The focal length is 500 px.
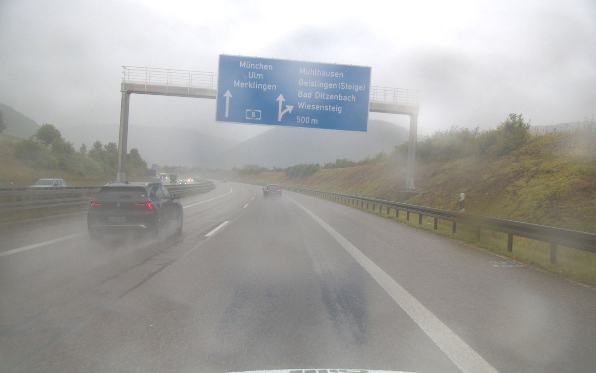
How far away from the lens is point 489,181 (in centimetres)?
2823

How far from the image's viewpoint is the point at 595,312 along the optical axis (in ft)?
19.5

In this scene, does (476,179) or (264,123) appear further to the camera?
(264,123)

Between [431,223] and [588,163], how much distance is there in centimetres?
694

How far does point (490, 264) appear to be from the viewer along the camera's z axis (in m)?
9.79

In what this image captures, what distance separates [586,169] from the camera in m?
19.9

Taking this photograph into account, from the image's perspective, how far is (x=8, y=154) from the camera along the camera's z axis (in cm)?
7462

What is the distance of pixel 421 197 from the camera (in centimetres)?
3418

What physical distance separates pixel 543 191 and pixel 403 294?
16.3 m

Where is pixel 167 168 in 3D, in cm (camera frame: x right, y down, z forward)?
(-955, -104, 3523)

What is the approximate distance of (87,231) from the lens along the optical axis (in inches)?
443

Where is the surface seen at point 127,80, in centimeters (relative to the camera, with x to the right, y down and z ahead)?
(-1240, -689, 3536)

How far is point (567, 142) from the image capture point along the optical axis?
86.7 feet

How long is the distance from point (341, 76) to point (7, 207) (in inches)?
931

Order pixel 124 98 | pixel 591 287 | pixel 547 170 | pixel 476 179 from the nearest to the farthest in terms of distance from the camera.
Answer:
pixel 591 287 → pixel 547 170 → pixel 476 179 → pixel 124 98

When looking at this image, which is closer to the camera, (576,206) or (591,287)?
(591,287)

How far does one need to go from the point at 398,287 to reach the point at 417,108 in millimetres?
30285

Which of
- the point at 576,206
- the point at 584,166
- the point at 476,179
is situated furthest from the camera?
the point at 476,179

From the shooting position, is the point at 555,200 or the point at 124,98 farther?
the point at 124,98

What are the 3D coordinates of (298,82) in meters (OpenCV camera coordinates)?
(-0.29, -6.93, 36.03)

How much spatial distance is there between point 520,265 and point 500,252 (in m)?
2.16

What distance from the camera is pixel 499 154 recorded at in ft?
109

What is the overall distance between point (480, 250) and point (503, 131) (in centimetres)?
2532
